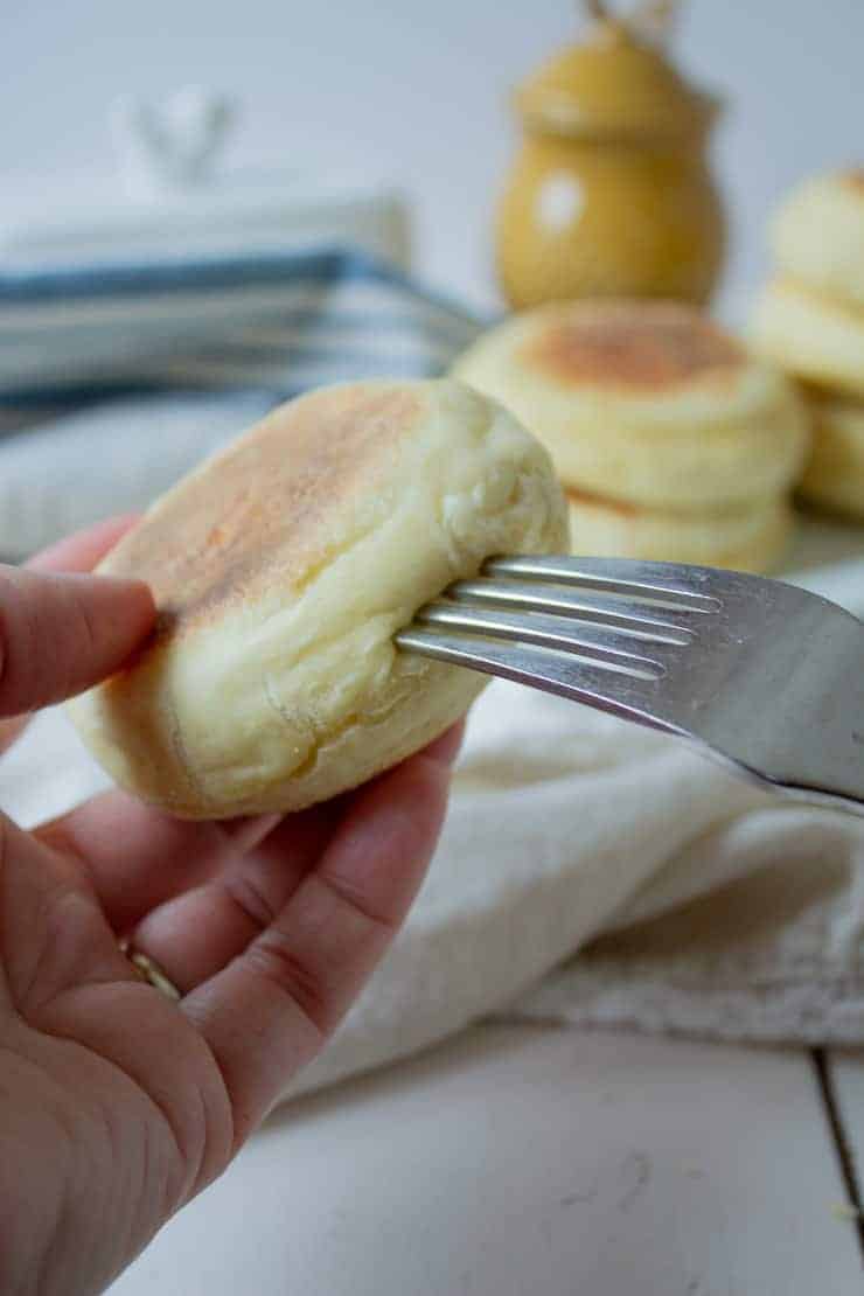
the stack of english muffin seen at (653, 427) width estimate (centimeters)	8.8
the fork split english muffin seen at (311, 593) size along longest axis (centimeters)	8.6
